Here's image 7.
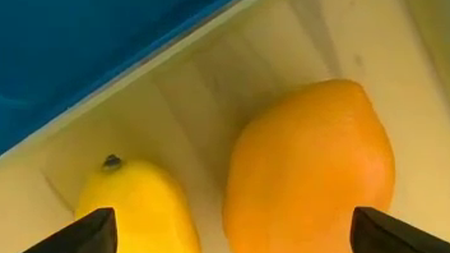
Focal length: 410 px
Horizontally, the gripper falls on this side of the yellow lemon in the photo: right
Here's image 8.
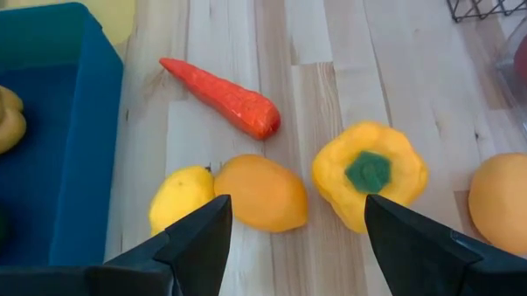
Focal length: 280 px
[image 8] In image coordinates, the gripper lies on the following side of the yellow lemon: right.
